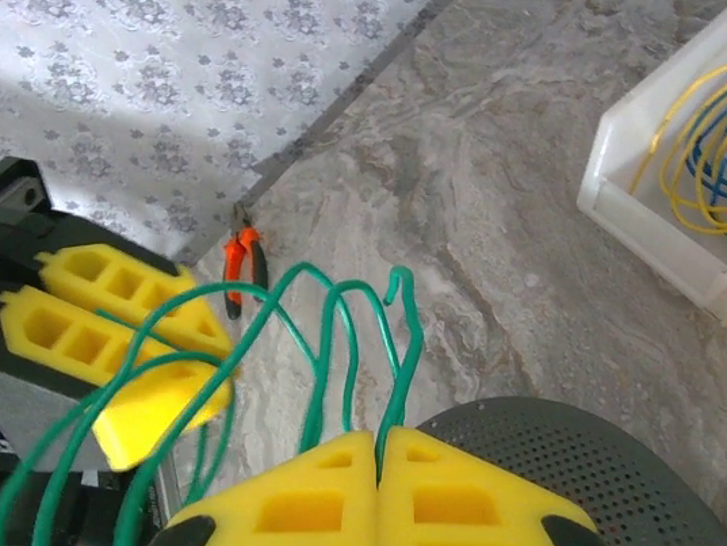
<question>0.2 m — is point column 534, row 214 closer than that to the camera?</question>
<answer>no</answer>
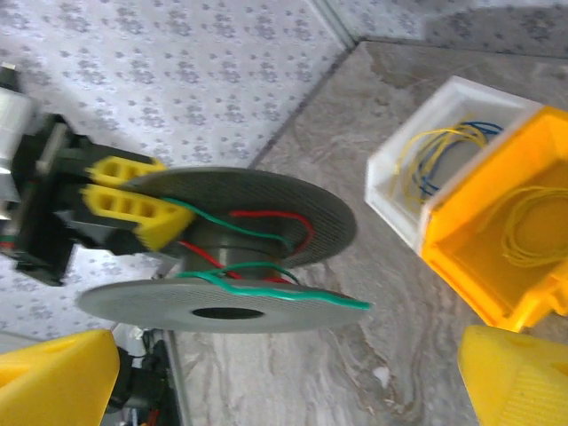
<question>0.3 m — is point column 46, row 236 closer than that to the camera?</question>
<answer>yes</answer>
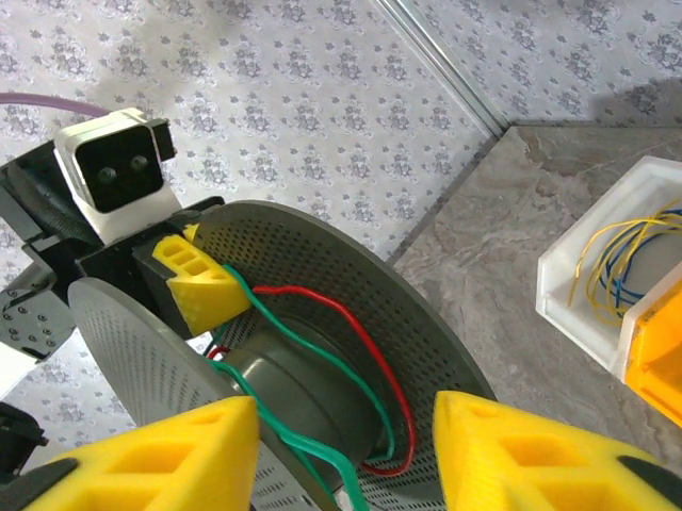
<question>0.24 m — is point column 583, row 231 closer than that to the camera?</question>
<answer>no</answer>
